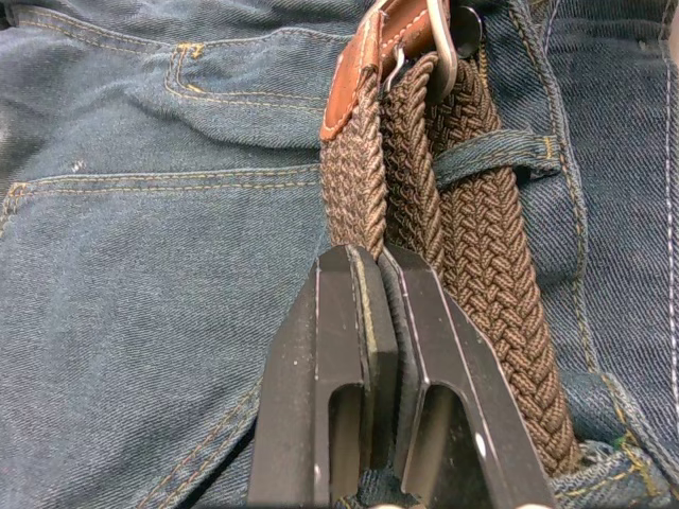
Operator: Judging by depth only, is pixel x=592, y=479 nearer to the viewer than the belt at pixel x=467, y=245? Write 1 for yes and 0 for no.
Robot: 1
Operator: Judging by depth only, is pixel x=534, y=284 nearer to the viewer than pixel x=98, y=197? Write 1 for yes and 0 for no.
Robot: 1
Operator: Judging by depth only, is pixel x=16, y=107 nearer to the viewer than pixel x=58, y=481? Write 1 for yes and 0 for no.
Robot: 0
Operator: I'd like the distance from the camera to pixel x=416, y=172.
Robot: 102 mm.
Operator: Compute the norm of the vector from pixel x=16, y=107 to the belt at pixel x=467, y=245.
Robot: 243 mm.
Operator: Please tell me the depth of pixel x=610, y=469 as seen from the camera.
Robot: 83 mm.
